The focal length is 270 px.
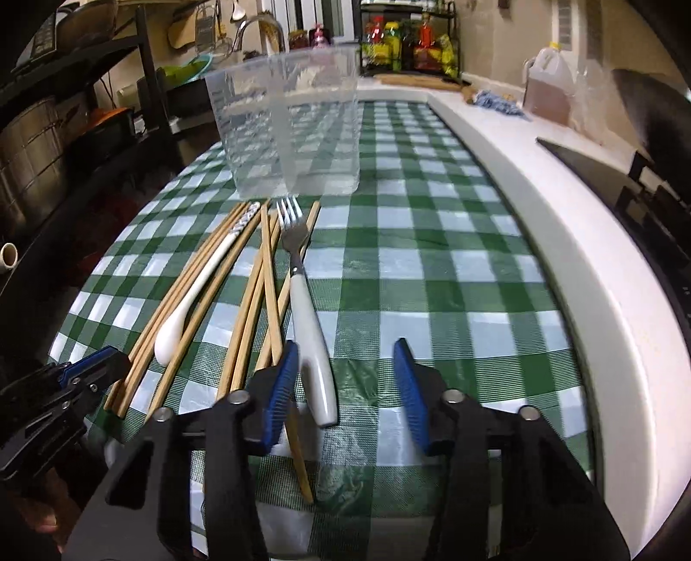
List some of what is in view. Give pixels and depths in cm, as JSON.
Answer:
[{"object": "fork handle", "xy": [312, 341], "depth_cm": 14.9}]

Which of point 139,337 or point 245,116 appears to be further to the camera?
point 245,116

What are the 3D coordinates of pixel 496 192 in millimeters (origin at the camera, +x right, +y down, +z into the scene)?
(176, -106, 261)

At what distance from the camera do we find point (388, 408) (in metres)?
0.126

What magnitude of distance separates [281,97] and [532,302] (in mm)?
272

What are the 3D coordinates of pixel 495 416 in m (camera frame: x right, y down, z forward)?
(0.049, 0.044, 0.069)

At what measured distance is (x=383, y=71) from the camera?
31.56 inches

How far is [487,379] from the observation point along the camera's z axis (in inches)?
5.09

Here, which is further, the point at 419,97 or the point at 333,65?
the point at 419,97

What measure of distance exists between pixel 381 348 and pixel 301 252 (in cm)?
10.0

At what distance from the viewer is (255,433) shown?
6.5 centimetres

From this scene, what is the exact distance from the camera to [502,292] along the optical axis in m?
0.168

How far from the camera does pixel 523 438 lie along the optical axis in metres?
0.054

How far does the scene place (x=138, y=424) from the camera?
0.113 meters

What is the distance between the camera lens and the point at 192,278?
0.194 metres

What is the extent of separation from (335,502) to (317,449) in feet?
0.098

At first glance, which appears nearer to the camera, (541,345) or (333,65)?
(541,345)

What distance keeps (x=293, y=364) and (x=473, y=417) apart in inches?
2.95
